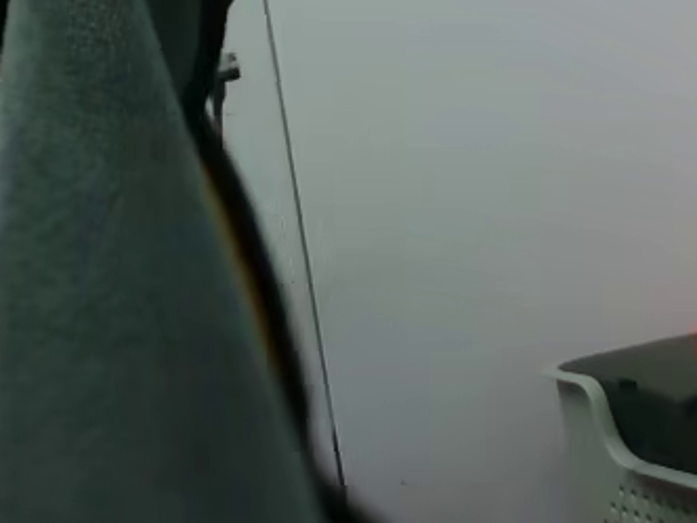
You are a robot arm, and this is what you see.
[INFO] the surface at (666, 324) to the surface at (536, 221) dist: 0.114 meters.
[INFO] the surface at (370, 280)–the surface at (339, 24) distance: 0.169 meters.
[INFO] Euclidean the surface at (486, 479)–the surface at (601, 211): 0.195 meters.
